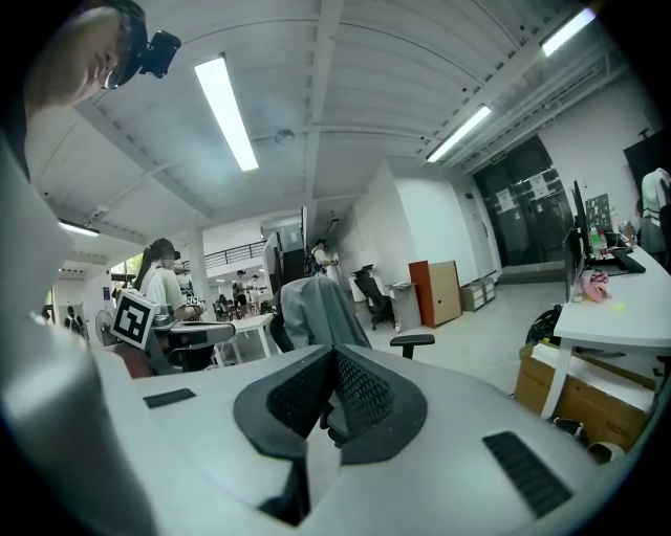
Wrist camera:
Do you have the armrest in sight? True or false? true
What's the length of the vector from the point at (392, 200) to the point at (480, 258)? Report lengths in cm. The distance is about 225 centimetres.
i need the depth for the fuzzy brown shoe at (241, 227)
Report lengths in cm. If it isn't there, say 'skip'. skip
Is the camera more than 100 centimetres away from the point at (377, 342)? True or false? true
